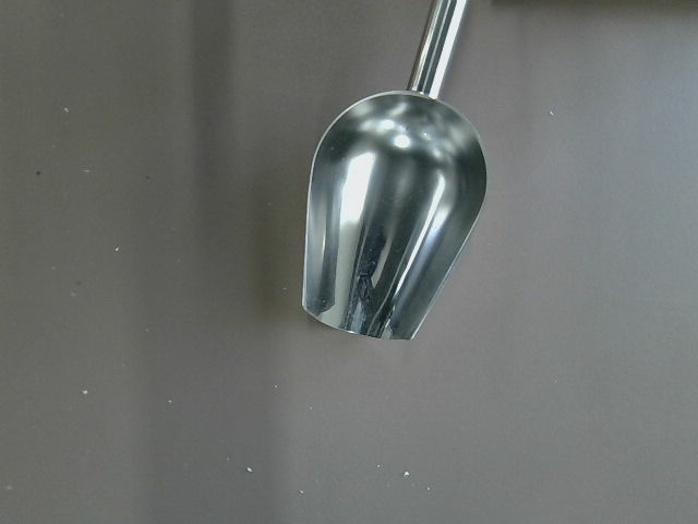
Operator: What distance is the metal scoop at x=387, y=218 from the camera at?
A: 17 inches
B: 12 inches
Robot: B
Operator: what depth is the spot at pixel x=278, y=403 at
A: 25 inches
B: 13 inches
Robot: B
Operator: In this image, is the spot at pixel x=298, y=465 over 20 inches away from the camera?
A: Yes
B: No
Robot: B
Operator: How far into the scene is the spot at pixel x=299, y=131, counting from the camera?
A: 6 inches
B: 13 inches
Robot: B
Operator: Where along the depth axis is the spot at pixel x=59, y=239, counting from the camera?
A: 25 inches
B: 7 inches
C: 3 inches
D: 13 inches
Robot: D
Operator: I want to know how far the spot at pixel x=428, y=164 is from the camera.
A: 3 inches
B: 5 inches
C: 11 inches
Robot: C
